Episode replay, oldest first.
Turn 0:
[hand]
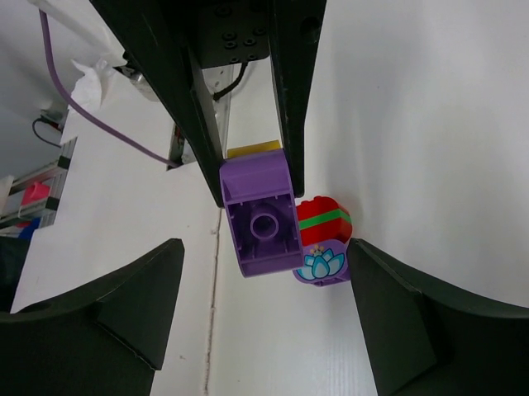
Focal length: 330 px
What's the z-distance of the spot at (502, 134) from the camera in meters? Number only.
0.297

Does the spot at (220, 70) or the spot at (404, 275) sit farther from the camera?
spot at (220, 70)

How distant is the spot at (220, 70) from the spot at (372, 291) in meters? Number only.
0.523

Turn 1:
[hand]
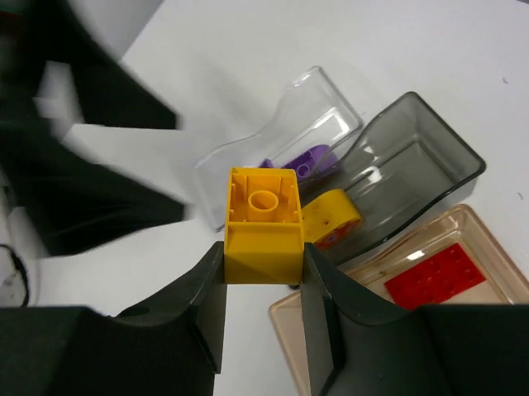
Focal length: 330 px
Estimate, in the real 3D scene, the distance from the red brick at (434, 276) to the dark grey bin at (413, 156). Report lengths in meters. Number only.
0.108

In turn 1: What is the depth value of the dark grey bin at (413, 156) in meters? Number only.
0.291

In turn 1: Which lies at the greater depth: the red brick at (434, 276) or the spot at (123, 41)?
spot at (123, 41)

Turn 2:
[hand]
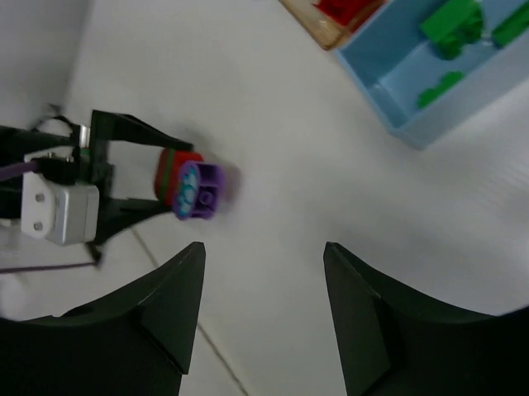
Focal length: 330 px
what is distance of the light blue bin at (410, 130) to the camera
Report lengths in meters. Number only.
0.204

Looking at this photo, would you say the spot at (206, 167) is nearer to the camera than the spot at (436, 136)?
No

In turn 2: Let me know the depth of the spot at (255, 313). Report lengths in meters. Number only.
0.355

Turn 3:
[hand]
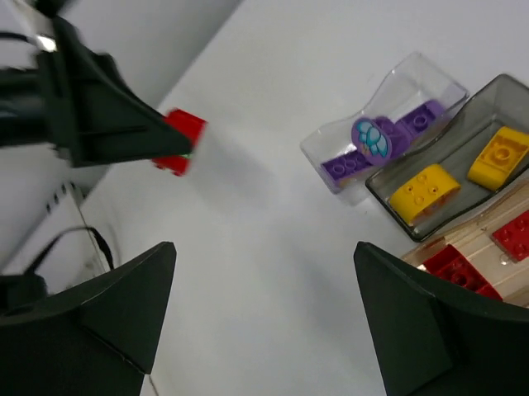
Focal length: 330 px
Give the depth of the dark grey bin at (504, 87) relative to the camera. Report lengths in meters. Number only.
0.301

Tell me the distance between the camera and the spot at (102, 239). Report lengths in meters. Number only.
0.570

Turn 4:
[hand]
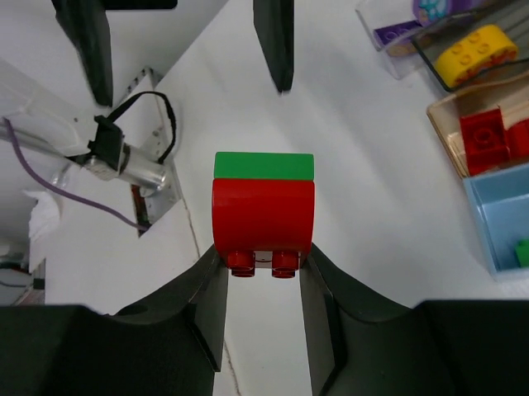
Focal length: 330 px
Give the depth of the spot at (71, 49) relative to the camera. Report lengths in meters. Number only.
0.737

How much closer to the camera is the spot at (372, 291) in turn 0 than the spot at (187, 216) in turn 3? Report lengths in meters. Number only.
0.403

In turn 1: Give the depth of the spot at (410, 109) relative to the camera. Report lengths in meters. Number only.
0.245

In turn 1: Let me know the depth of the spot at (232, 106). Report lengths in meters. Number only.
0.415

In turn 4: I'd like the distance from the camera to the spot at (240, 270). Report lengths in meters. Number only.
0.113

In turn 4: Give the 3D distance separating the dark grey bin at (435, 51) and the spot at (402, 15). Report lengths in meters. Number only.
0.097

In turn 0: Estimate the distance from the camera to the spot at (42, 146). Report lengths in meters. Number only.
1.399

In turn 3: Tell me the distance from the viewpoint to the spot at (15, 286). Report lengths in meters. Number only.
0.429

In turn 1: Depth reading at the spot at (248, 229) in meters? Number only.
0.131

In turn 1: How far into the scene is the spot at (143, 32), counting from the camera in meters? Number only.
0.561

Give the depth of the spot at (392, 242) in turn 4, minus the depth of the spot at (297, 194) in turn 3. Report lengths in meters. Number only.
-0.092

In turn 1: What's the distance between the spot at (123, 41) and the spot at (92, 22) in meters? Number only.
0.067

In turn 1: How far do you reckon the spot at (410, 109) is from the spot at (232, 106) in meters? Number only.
0.236

